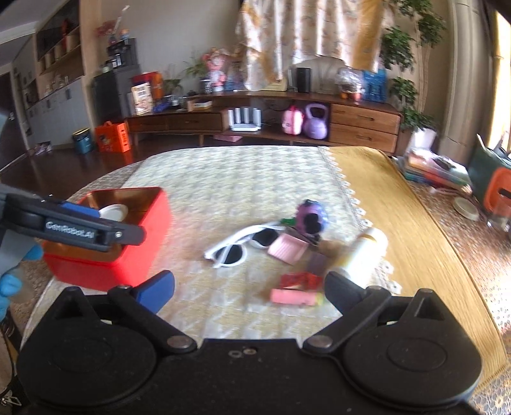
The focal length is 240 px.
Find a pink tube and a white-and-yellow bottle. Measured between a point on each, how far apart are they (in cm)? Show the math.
Pink tube: at (292, 297), depth ≈ 25.9 cm
White-and-yellow bottle: at (361, 255), depth ≈ 26.1 cm
Difference in the image plane ≈ 9.5 cm
Depth difference = 26.1 - 25.9 = 0.2 cm
Distance = √(difference in the image plane² + depth difference²) = √(9.5² + 0.2²) = 9.5 cm
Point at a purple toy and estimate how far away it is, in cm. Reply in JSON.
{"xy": [311, 217], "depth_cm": 32.7}
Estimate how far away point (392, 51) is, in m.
1.088
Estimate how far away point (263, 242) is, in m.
0.344
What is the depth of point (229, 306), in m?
0.267
